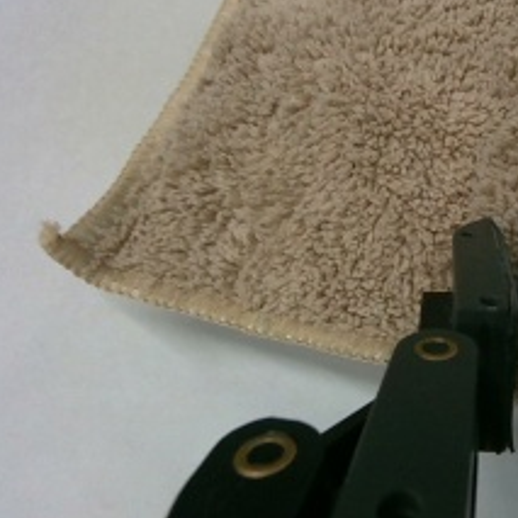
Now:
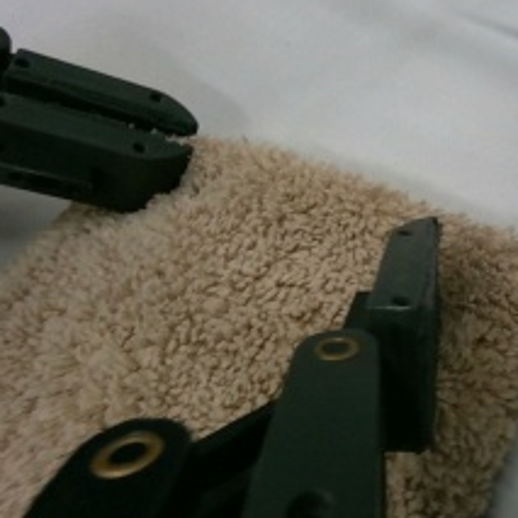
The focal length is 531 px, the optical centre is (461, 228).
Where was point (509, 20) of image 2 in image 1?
out of view
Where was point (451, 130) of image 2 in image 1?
out of view
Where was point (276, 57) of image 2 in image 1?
out of view
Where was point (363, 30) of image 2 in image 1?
out of view
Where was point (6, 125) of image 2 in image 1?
moved
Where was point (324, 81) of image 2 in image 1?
out of view
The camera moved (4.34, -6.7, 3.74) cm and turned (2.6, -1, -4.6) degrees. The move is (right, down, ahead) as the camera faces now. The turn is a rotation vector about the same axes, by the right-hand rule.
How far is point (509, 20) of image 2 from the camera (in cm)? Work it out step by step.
In image 1: out of view, so can't triangulate
Depth ~ 15.8 cm
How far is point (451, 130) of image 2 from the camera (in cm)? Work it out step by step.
In image 1: out of view, so can't triangulate
Depth ~ 14.3 cm
